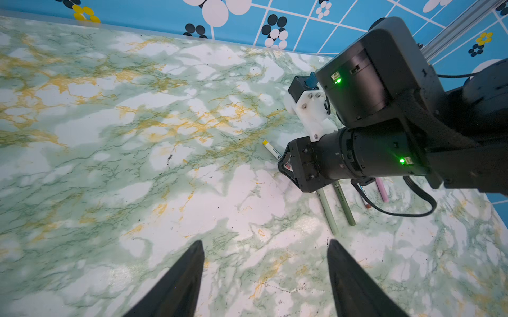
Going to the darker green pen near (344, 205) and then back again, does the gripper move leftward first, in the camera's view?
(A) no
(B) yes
(A) no
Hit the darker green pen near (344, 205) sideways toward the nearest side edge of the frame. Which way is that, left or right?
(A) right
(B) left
(A) right
